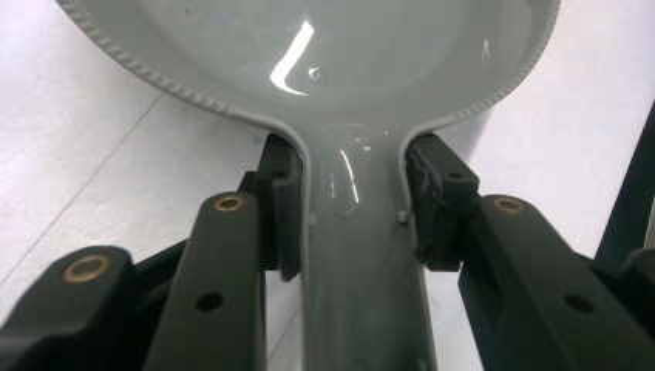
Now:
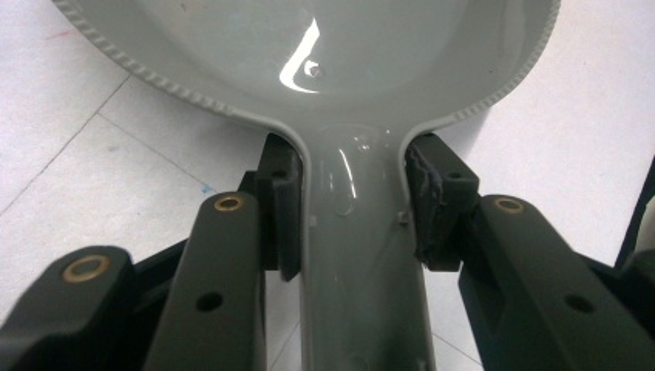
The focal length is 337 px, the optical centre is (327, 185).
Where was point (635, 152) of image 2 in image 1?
[631, 110]
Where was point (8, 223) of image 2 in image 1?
[111, 166]
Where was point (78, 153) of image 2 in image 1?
[158, 114]
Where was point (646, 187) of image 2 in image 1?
[642, 141]
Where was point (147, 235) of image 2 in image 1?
[213, 177]
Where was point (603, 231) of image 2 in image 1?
[601, 178]
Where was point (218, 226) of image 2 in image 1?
on the gripper
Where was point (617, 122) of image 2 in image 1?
[612, 84]
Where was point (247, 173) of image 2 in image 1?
on the gripper
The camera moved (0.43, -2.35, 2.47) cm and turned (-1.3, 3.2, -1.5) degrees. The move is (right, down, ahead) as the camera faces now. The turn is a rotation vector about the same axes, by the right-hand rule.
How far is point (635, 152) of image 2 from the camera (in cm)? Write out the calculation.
Match in image 1: (631, 110)
Lens distortion: small
Without the rotation = (631, 110) rotated by (1.3, -3.2, 1.5) degrees = (602, 113)
Parallax in y = 113 - 152 = -39 px
Pixels from centre = 113 - 185 = -72 px
Depth = (focal length · move down - pixels from centre · move ahead) / parallax = (337 · (-2.35) - (-72) · 2.47) / (-39) = (-791.95 - (-177.84)) / (-39) = -614.11 / (-39) = 15.7 cm
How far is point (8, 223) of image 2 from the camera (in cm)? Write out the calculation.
Match in image 1: (111, 166)
Lens distortion: small
Without the rotation = (111, 166) rotated by (1.3, -3.2, 1.5) degrees = (84, 151)
Parallax in x = 84 - 8 = 76 px
Pixels from centre = 84 - 327 = -243 px
Depth = (focal length · move right - pixels from centre · move ahead) / parallax = (337 · 0.43 - (-243) · 2.47) / 76 = (144.91 - (-600.21)) / 76 = 745.12 / 76 = 9.8 cm
